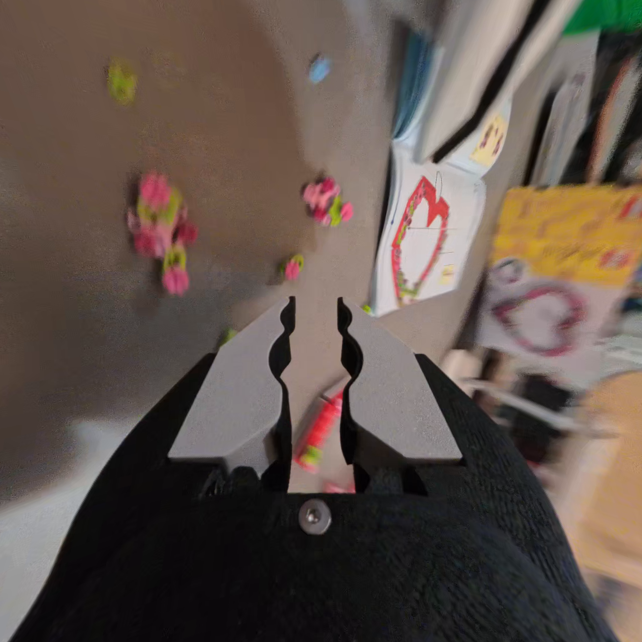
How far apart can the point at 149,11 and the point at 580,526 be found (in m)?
0.56

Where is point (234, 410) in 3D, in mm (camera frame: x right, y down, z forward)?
(-23, 24, 74)

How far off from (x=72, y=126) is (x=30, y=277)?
49 millimetres

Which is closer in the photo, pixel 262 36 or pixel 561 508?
pixel 262 36

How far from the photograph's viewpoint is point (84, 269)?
0.10 metres

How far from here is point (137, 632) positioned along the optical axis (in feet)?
0.12

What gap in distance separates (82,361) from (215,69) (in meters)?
0.12

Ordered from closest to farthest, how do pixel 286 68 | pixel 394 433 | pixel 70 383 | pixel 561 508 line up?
pixel 394 433, pixel 70 383, pixel 286 68, pixel 561 508

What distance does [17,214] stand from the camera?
83 millimetres

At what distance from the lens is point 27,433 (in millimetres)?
100

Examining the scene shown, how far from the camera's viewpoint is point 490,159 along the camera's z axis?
280mm

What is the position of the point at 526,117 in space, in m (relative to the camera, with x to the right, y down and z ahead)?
(0.247, -0.244, 0.341)

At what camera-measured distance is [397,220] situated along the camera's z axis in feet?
0.69

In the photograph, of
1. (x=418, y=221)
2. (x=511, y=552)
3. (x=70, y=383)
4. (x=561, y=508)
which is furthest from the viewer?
(x=561, y=508)

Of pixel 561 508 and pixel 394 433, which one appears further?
pixel 561 508

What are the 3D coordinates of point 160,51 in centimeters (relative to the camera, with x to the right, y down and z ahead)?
(-5.4, -9.1, 9.4)

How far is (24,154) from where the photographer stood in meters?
0.08

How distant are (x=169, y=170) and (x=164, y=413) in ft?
0.30

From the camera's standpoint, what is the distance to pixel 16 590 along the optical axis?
0.11 metres

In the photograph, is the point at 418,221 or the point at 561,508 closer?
the point at 418,221

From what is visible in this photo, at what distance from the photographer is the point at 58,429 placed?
0.11 metres

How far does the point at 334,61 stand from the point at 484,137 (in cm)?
17.5
